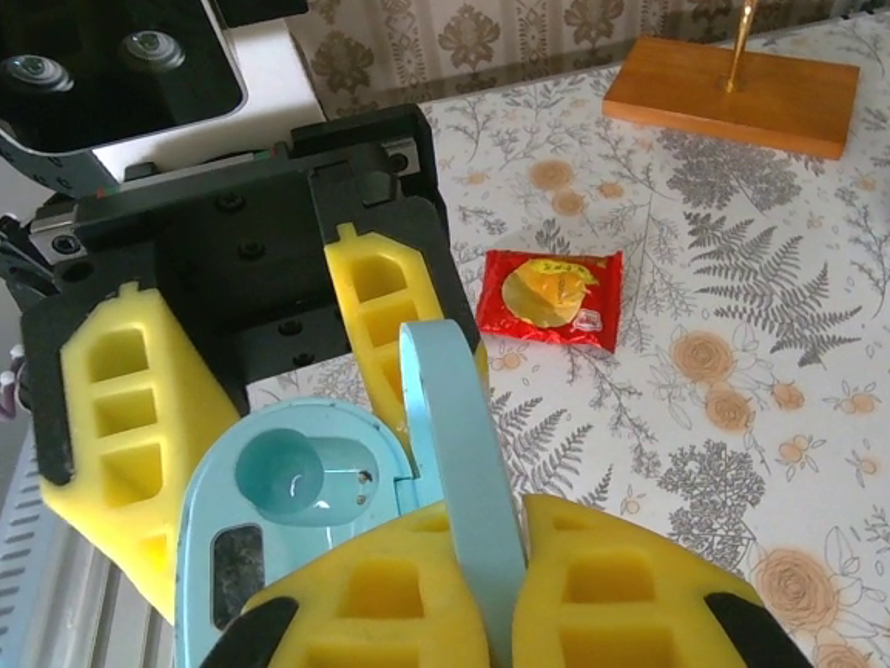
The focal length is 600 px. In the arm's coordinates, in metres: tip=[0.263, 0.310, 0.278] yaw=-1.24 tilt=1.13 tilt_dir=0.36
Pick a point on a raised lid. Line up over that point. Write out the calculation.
Raised lid: at (458, 438)
Where the gripper would land: (499, 526)
Error right in the image ≈ -0.003 m
Error up in the image ≈ 0.002 m
Image right, in the arm's axes = (cos(yaw), sin(yaw)) = (cos(-1.24), sin(-1.24)) = (0.325, -0.946)
Image up, in the arm's axes = (-sin(yaw), cos(yaw)) = (0.946, 0.325)
Move = error right * image right + error up * image up = -0.003 * (0.325, -0.946) + 0.002 * (0.946, 0.325) = (0.001, 0.003) m
Target = tip + move = (0.263, 0.310) + (0.001, 0.003) = (0.264, 0.313) m
Length of the move = sqrt(0.001^2 + 0.003^2) = 0.003 m
Already lined up (within 0.02 m)? 0.003 < 0.02, so yes
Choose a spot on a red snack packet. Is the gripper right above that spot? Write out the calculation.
Red snack packet: at (552, 300)
Where the gripper would land: (499, 526)
Error right in the image ≈ 0.026 m
Error up in the image ≈ 0.241 m
Image right, in the arm's axes = (cos(yaw), sin(yaw)) = (cos(-1.24), sin(-1.24)) = (0.325, -0.946)
Image up, in the arm's axes = (-sin(yaw), cos(yaw)) = (0.946, 0.325)
Move = error right * image right + error up * image up = 0.026 * (0.325, -0.946) + 0.241 * (0.946, 0.325) = (0.236, 0.054) m
Target = tip + move = (0.263, 0.310) + (0.236, 0.054) = (0.499, 0.364) m
Length of the move = sqrt(0.236^2 + 0.054^2) = 0.242 m
Lined up (within 0.02 m)? 0.242 >= 0.02, so no
